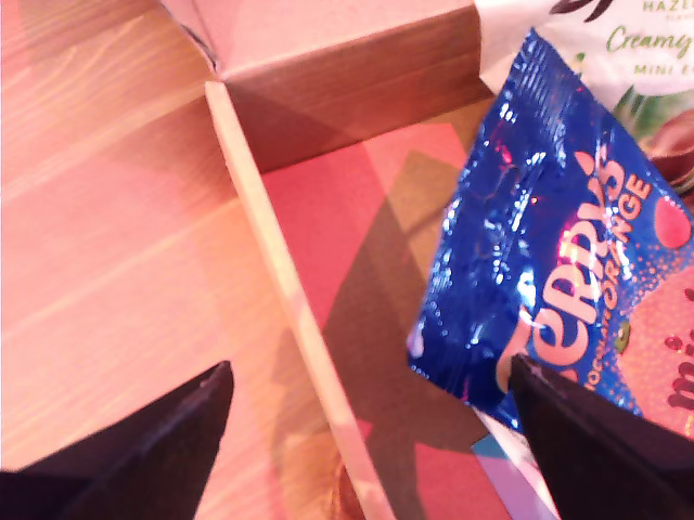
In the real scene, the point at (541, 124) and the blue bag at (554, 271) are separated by 4.6 cm, point to point.
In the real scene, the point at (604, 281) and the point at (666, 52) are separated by 8.0 cm, point to point.
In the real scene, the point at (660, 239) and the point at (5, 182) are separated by 23.2 cm, point to point.
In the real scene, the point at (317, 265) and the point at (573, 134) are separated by 10.0 cm, point to point.
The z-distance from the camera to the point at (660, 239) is 15.7 cm.
